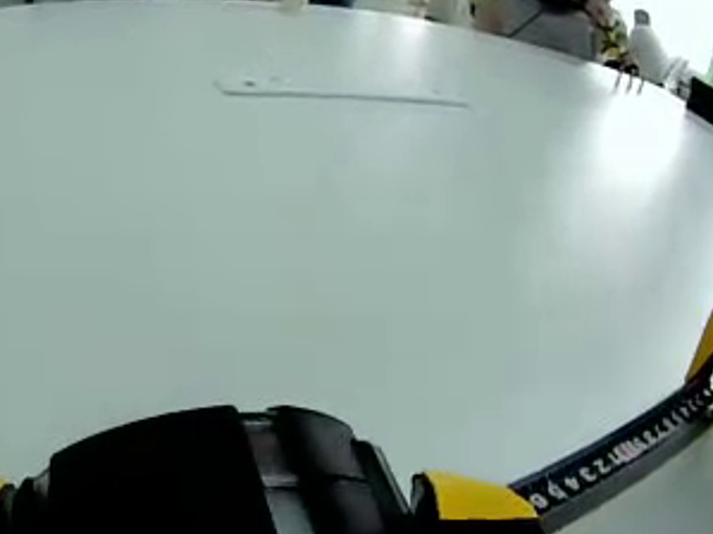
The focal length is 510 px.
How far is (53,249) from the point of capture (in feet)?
0.743

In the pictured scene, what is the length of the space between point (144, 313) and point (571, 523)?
20.7cm

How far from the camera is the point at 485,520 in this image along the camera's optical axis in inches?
3.51

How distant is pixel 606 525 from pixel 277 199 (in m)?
0.261

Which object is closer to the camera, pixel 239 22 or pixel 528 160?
pixel 528 160

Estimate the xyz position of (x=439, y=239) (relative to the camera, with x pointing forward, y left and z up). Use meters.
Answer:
(0.322, -0.054, 0.017)

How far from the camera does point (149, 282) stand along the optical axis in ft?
0.743

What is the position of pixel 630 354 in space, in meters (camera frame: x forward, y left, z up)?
(0.274, -0.171, -0.052)

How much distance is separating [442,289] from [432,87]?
0.427 metres

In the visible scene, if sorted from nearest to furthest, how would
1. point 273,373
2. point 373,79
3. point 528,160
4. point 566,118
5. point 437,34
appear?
1. point 273,373
2. point 528,160
3. point 373,79
4. point 566,118
5. point 437,34

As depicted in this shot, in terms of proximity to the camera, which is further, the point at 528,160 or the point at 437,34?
the point at 437,34

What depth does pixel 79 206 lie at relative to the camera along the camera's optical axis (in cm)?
26.0

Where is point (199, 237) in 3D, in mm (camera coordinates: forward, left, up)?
(264, 85, 16)

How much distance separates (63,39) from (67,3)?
342 mm

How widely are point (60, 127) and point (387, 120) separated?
0.981 feet

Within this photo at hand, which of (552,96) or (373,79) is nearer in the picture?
(373,79)

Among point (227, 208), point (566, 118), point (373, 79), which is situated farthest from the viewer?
point (566, 118)

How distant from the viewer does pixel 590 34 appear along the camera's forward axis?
1351 millimetres

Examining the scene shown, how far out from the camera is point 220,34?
65.4 cm

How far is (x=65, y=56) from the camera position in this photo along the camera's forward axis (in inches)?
19.28

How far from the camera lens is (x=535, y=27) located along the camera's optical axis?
1339 millimetres

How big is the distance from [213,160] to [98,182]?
83 millimetres

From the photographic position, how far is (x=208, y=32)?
26.09 inches
